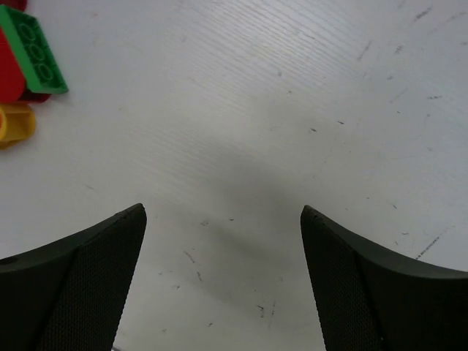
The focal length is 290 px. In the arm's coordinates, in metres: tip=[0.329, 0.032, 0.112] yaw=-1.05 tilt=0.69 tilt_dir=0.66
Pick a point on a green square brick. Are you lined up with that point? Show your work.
Green square brick: at (23, 33)
Where the gripper would land if lowered vertically: (240, 175)
Gap right in the picture ~ -0.163 m
Gap up in the picture ~ 0.111 m
Picture right, in the arm's axes = (cos(yaw), sin(yaw)) = (cos(-1.05), sin(-1.05)) = (0.498, -0.867)
Picture up, in the arm's axes = (-sin(yaw), cos(yaw)) = (0.867, 0.498)
Move = gap right * picture right + gap up * picture up = -0.163 * (0.498, -0.867) + 0.111 * (0.867, 0.498) = (0.015, 0.197) m
Target = tip + move = (0.329, 0.032) + (0.015, 0.197) = (0.344, 0.229) m
Length of the move = sqrt(0.015**2 + 0.197**2) = 0.198 m
Lined up (within 0.02 m)? 0.198 >= 0.02, so no
